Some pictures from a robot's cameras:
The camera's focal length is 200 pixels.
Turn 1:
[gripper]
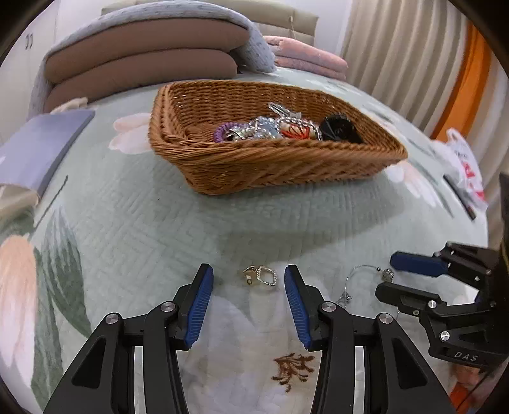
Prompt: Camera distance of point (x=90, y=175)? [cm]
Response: 16 cm

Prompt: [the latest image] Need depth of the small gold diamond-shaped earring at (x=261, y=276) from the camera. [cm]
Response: 13 cm

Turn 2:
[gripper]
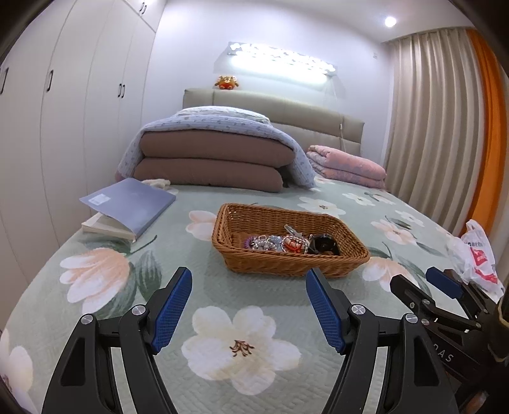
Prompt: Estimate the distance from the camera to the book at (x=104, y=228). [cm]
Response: 35 cm

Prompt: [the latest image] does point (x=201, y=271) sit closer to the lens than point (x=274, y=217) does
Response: yes

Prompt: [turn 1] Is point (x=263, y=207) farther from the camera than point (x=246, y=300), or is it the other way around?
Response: point (x=263, y=207)

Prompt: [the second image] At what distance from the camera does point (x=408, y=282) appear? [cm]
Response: 12 cm

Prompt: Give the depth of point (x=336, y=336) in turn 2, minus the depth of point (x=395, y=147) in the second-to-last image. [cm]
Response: -13 cm

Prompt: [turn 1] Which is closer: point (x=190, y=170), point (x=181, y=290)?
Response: point (x=181, y=290)

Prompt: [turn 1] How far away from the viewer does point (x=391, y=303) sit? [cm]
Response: 11 cm

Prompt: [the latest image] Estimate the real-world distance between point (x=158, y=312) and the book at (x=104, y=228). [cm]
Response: 41 cm

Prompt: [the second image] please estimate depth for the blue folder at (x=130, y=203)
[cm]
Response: 42 cm

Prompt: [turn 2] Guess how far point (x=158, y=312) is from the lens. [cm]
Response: 7 cm

